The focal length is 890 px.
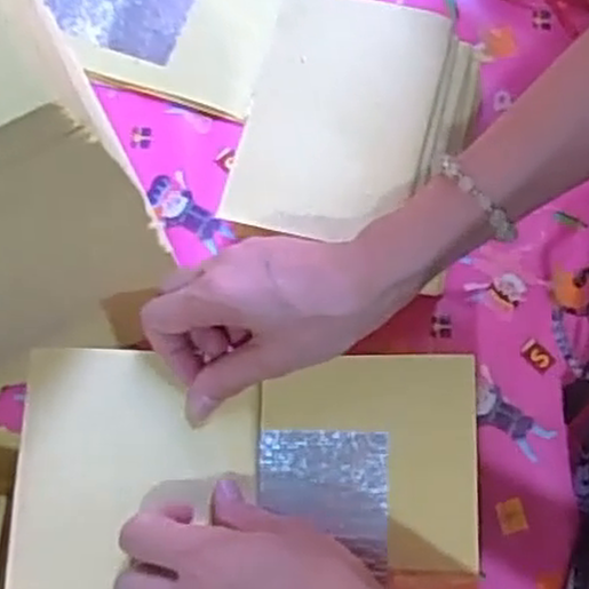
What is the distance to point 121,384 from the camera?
0.479 metres

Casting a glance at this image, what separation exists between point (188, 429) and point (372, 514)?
0.107 metres

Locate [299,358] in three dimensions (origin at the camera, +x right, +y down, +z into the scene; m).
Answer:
(0.003, 0.032, 0.448)

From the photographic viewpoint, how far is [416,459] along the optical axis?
1.967 ft

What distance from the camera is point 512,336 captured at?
1.997ft

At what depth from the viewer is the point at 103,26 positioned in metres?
0.685

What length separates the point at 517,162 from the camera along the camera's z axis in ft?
1.293

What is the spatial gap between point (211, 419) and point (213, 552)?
0.286ft

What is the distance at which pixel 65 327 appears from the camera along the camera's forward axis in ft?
1.939

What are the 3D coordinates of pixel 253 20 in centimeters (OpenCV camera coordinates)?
(-3.0, -21.0, 67.8)

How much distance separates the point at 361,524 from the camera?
1.547ft

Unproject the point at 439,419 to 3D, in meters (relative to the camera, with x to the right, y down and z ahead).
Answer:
(0.100, 0.085, 0.603)

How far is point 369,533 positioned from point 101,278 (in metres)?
0.219

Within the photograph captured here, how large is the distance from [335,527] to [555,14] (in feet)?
1.368

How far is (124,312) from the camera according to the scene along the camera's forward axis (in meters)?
0.609

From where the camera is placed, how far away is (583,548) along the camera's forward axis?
1.990 feet
